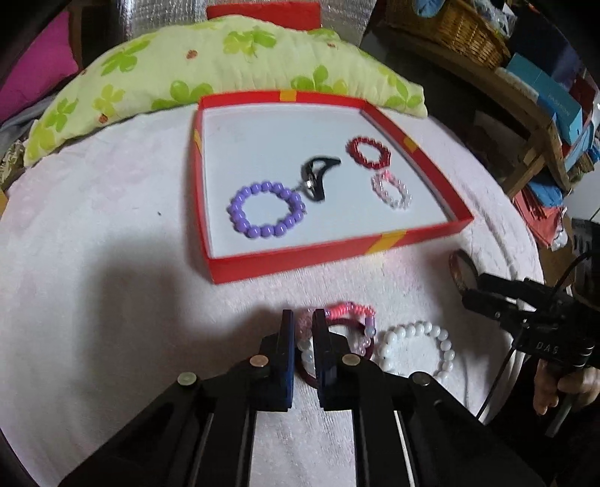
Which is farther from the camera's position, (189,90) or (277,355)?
(189,90)

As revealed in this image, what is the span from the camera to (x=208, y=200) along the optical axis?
0.567ft

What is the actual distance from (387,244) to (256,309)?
0.108 metres

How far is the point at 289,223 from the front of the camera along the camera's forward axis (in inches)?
6.67

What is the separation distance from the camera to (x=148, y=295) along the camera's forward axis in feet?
0.430

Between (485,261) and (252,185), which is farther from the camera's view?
(485,261)

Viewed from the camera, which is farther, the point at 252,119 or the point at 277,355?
the point at 252,119

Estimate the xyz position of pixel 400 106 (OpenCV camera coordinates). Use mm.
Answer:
(227, -339, 401)

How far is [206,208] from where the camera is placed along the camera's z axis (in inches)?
6.57

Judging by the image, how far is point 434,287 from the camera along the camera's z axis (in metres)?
0.176

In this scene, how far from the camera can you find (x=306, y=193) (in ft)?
0.636

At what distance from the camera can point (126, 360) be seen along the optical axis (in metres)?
0.105

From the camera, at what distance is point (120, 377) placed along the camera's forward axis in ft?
0.323

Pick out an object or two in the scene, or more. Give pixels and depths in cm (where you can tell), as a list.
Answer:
- black hair clip (317, 174): 20.7 cm
- purple bracelet (266, 213)
- dark red hair band (310, 378)
- green flowered cushion (224, 71): 25.6 cm
- wicker basket (446, 29)
- white bead bracelet (416, 350)

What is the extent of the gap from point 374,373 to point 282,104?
1.125 ft

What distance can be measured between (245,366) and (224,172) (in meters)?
0.173

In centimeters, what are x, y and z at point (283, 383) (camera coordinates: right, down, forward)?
(-0.6, 4.5, 7.3)

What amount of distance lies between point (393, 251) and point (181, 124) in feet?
0.980
